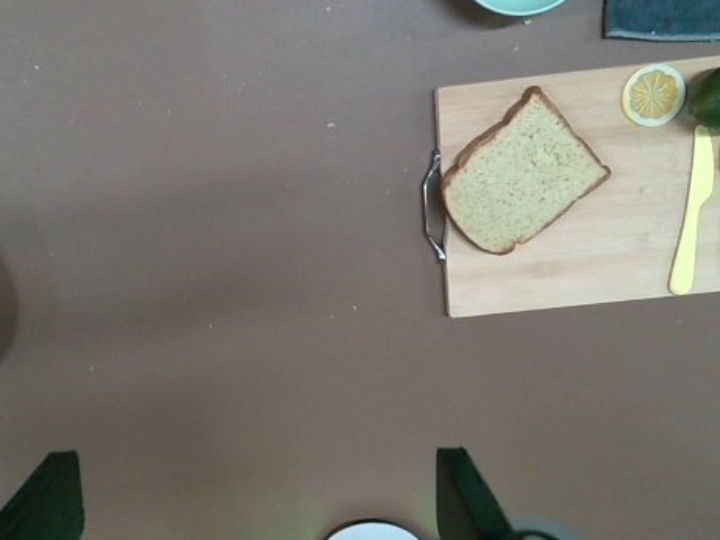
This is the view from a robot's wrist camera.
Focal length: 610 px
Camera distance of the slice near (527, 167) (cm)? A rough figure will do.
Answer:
58
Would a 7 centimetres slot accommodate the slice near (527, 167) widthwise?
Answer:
No
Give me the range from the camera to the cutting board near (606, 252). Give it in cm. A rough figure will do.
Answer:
62
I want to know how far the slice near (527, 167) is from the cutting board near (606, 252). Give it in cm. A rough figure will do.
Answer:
13
